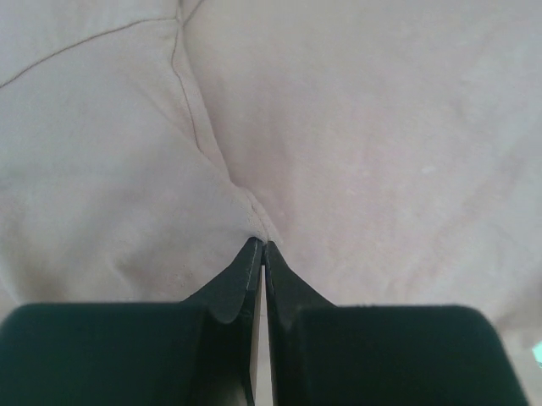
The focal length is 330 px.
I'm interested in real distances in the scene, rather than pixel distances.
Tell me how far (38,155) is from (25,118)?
0.059ft

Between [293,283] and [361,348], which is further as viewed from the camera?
[293,283]

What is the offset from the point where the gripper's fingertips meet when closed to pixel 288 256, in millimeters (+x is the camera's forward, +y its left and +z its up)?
(41, -15, -11)

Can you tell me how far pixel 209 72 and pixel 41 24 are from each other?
77mm

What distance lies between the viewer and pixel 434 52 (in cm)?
16.1

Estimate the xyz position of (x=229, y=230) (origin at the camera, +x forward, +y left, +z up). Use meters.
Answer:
(0.173, 0.018, -0.013)

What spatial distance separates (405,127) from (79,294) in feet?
0.642

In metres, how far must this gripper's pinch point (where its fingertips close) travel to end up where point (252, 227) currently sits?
0.024

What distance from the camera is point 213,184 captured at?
0.559ft

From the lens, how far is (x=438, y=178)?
0.181 meters

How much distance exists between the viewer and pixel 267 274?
0.104 m

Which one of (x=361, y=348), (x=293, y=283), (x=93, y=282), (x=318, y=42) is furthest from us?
(x=93, y=282)

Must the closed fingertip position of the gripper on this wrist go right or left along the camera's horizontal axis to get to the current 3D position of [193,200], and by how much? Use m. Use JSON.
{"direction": "left", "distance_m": 0.035}

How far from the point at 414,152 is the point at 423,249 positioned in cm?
5.8

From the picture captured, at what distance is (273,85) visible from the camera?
16.1 cm

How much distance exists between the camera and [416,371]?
2.9cm

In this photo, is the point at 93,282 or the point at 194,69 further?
the point at 93,282

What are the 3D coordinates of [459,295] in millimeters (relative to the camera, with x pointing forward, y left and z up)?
(207, -123, -56)

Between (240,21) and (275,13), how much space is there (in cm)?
1.6

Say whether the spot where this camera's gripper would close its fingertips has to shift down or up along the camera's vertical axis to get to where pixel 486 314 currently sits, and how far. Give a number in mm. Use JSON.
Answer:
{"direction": "down", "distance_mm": 52}

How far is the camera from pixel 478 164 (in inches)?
7.10

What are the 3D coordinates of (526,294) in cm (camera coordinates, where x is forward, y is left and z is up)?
(21.0, -16.7, -5.7)

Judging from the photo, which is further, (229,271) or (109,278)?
(109,278)

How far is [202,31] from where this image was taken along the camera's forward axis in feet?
0.502

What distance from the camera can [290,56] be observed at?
15.8 centimetres

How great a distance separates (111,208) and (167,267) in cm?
4.3

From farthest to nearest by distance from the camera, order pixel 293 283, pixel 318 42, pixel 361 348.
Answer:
pixel 318 42, pixel 293 283, pixel 361 348
